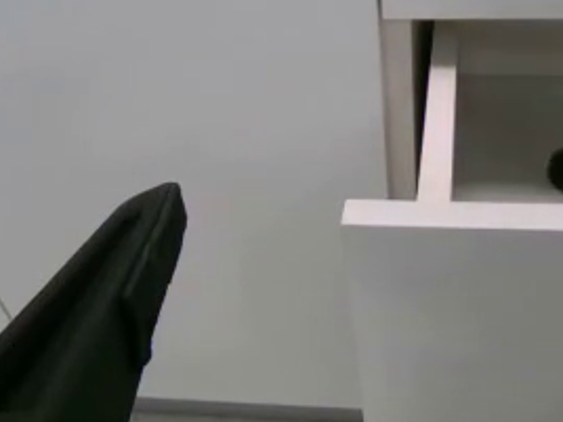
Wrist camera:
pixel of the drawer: column 549, row 301
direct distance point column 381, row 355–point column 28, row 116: 35 centimeters
